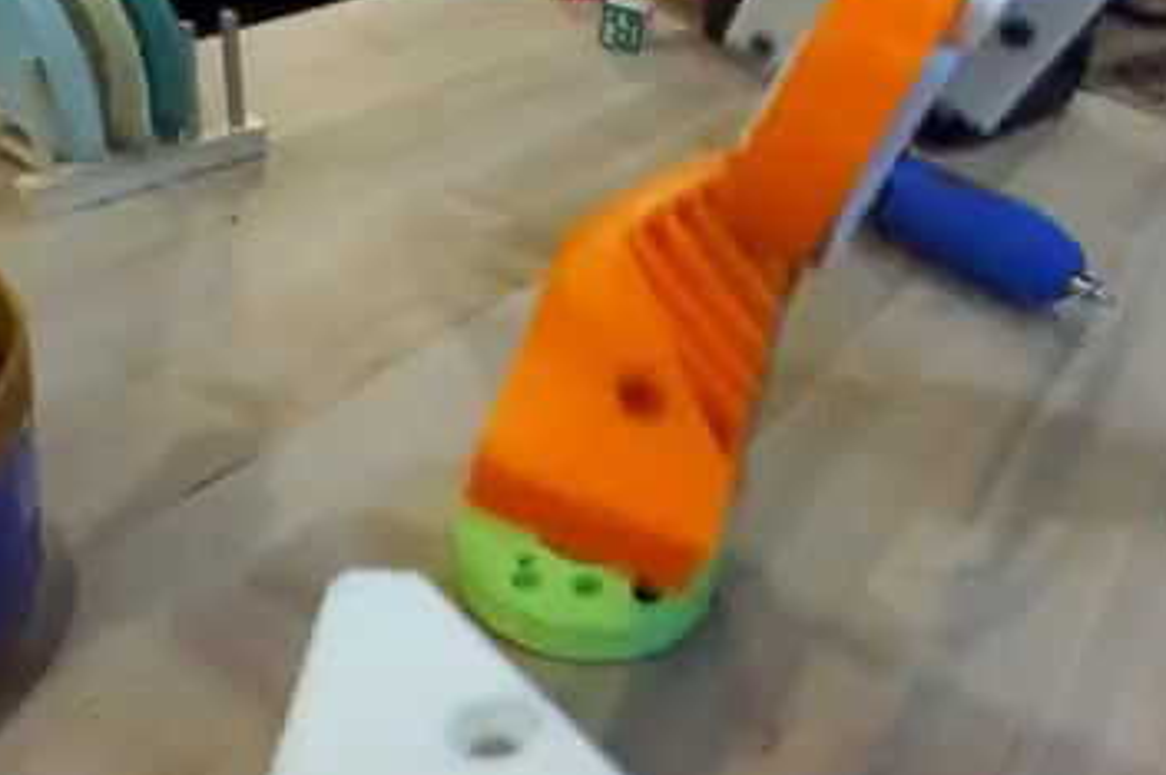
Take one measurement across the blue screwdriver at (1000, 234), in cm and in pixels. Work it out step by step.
Physical size: about 4.6 cm
Endpoints: (976, 283), (1017, 200)
Size in the image = sqrt((1017 - 976)^2 + (283 - 200)^2) = 93 px
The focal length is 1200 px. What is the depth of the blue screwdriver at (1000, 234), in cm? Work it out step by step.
Distance = focal length * physical size / size in the image = 1200 * 4.6 / 93 = 59.4 cm
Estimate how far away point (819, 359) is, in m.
0.55
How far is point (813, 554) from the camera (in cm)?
43.7
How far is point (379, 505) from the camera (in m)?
0.42
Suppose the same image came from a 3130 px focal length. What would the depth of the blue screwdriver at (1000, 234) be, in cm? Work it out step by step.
Distance = focal length * physical size / size in the image = 3130 * 4.6 / 93 = 154.8 cm
